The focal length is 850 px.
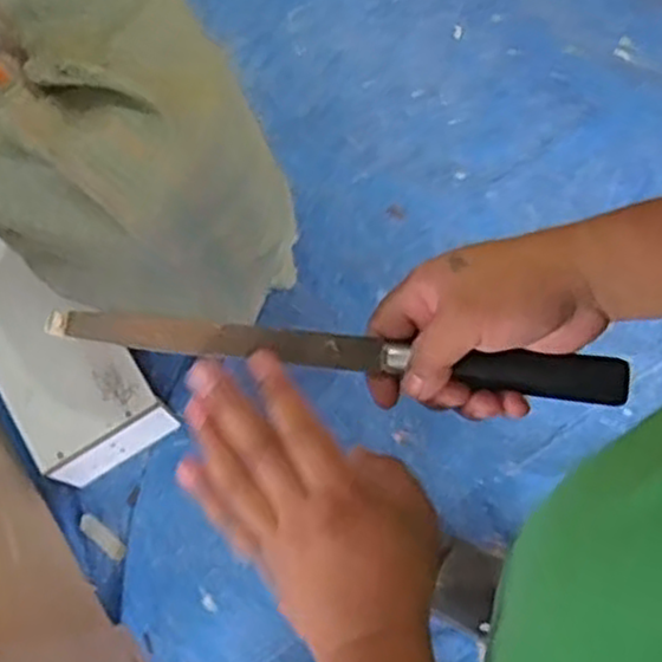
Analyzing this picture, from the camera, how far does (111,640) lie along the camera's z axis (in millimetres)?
1106

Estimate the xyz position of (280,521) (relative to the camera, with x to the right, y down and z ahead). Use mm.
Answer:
(-25, 96, 446)

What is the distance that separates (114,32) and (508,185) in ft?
2.52

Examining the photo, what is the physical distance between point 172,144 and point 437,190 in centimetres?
65.8

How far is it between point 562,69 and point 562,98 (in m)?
0.06

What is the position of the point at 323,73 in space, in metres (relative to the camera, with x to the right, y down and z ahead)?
(-0.013, -0.479, 1.548)

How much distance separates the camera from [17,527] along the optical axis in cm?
105.4

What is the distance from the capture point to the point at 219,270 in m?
1.05

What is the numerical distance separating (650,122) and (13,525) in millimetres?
1214

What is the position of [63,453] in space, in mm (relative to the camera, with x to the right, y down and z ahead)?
(-365, 163, 1200)

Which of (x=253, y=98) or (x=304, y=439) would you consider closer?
(x=304, y=439)

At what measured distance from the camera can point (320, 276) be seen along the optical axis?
1476mm

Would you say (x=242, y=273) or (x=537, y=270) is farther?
(x=242, y=273)

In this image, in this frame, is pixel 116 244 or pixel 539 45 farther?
pixel 539 45

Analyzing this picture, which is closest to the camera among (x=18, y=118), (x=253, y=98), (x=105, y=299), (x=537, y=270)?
(x=537, y=270)

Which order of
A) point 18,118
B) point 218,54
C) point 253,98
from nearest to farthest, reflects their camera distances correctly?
point 18,118, point 218,54, point 253,98

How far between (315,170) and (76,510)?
2.245 feet

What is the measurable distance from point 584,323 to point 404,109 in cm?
117.2

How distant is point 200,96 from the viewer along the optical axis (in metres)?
0.96

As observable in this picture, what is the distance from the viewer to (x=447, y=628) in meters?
1.27

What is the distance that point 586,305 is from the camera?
42.6 cm

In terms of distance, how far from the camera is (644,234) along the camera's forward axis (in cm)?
40.6

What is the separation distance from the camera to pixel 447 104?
1526mm
